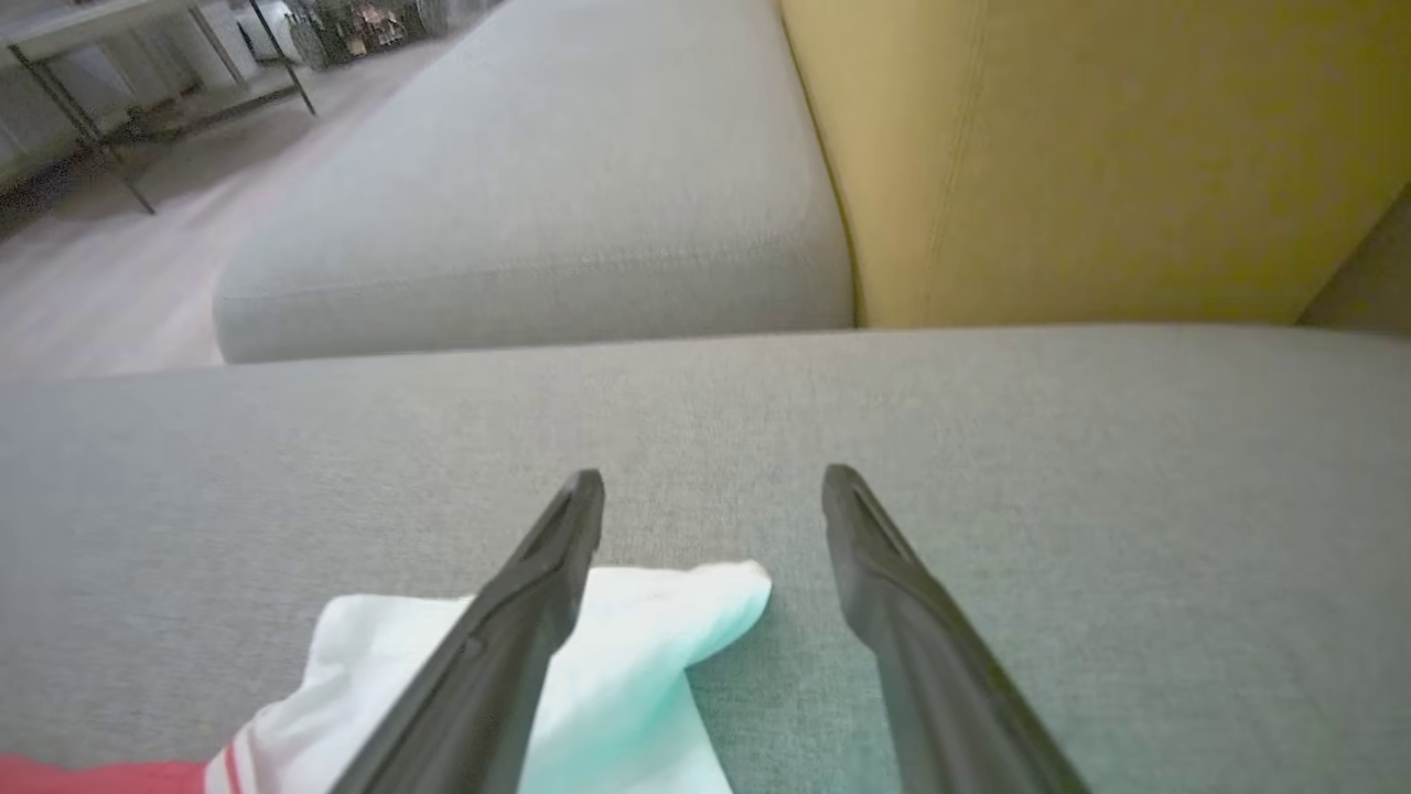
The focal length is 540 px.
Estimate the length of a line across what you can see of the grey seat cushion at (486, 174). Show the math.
Physical span: about 48.4 cm
Edge pixels: (299, 185), (821, 155)
Span in pixels = sqrt((821 - 299)^2 + (185 - 155)^2) = 523 px
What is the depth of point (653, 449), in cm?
21.0
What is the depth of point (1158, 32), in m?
0.241
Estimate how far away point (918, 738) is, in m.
0.067
